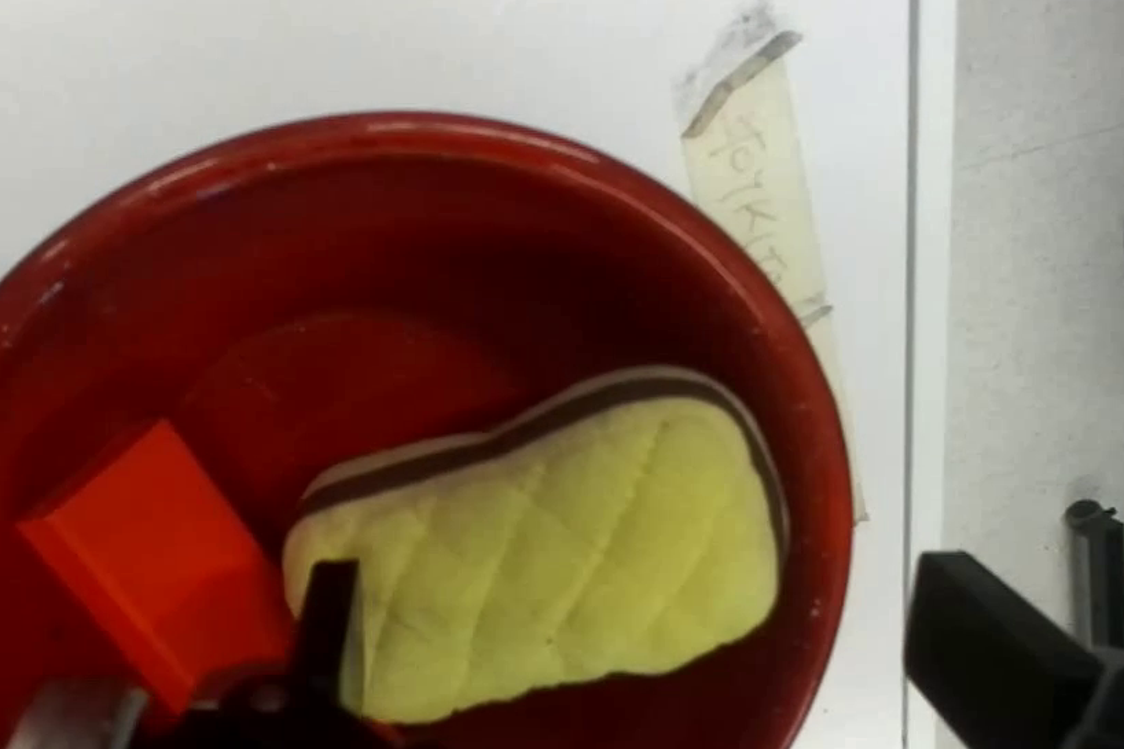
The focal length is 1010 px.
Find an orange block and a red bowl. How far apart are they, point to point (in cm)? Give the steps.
Orange block: pixel (165, 557), depth ≈ 17.6 cm
Red bowl: pixel (392, 227), depth ≈ 16.9 cm
Difference across the image ≈ 6.9 cm
Depth difference = 17.6 - 16.9 = 0.7 cm
Straight-line distance = √(difference across the image² + depth difference²) = √(6.9² + 0.7²) = 6.9 cm
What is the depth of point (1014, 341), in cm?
121.8
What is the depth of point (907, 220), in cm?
21.7
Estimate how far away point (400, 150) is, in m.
0.140
